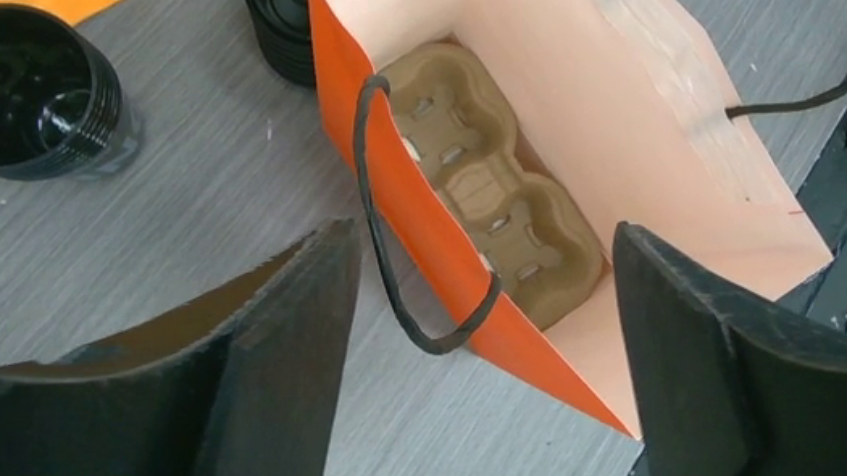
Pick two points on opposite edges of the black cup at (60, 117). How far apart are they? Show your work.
Physical span ≈ 8.4 cm
Edges: (60, 20), (60, 175)
Span in the image = 175 - 20 = 155 px
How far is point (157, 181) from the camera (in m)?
0.446
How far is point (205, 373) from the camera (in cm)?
7.1
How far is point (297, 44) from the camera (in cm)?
40.5
